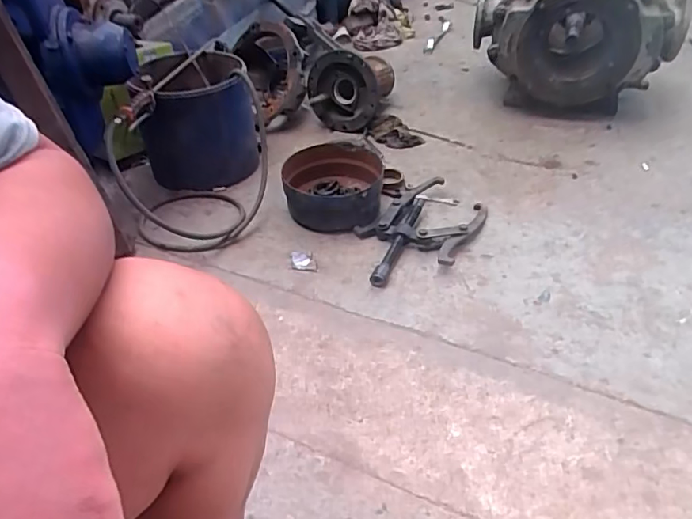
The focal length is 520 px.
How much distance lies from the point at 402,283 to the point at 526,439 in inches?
16.74

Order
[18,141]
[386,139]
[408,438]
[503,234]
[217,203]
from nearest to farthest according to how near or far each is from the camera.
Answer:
1. [18,141]
2. [408,438]
3. [503,234]
4. [217,203]
5. [386,139]

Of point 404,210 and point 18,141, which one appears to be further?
point 404,210

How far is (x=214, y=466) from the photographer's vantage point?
0.365 metres

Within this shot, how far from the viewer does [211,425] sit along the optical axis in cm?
34.0

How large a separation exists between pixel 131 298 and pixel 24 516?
0.534 ft

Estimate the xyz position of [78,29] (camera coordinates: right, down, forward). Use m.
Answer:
(-0.589, -0.507, 1.158)

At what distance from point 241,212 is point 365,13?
4.235 feet

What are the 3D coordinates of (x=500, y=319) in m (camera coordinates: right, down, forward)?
(0.319, 0.123, 1.082)

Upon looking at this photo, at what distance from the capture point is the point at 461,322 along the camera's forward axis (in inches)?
42.51

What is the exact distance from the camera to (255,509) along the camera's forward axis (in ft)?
2.622

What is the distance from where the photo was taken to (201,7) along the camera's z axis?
2177 mm

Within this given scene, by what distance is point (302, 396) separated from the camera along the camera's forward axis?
3.137ft

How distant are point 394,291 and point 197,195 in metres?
0.682

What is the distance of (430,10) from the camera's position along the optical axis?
256.6 cm

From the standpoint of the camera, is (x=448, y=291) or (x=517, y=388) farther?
(x=448, y=291)

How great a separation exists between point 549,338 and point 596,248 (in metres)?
0.339

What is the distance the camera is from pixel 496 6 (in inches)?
64.62

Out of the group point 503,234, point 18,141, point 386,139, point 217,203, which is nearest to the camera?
point 18,141

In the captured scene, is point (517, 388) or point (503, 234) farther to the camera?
point (503, 234)

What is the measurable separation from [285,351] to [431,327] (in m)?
0.297

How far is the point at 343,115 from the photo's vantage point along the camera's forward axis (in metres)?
1.723

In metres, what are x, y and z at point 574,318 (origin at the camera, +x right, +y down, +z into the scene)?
(0.469, 0.121, 1.078)
